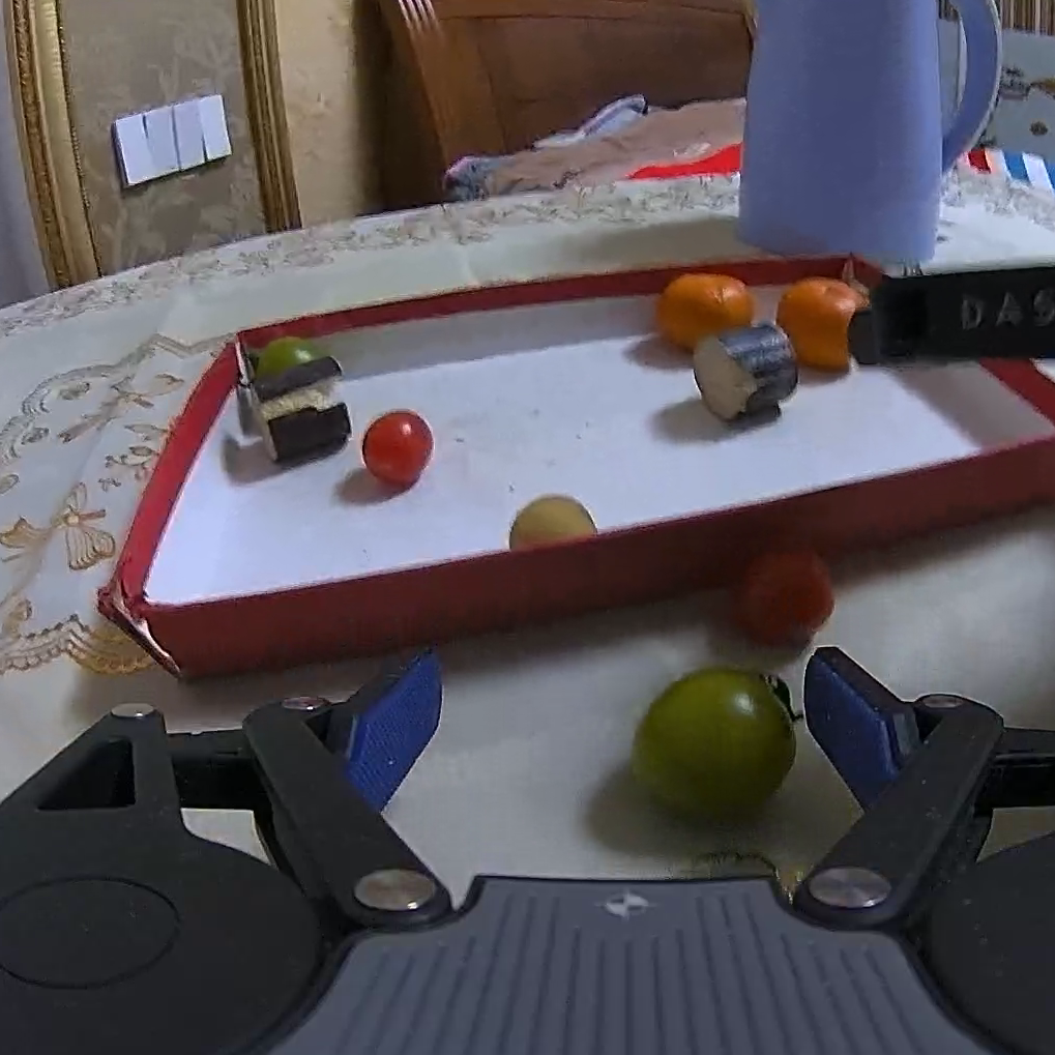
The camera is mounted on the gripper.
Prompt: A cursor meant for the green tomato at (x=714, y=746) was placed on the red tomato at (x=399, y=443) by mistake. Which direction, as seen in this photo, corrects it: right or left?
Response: right

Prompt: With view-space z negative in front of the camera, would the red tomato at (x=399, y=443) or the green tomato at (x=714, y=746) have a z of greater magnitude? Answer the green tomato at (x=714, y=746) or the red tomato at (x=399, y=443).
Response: the red tomato

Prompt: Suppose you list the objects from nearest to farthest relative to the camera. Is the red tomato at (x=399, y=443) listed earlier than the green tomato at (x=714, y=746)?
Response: no

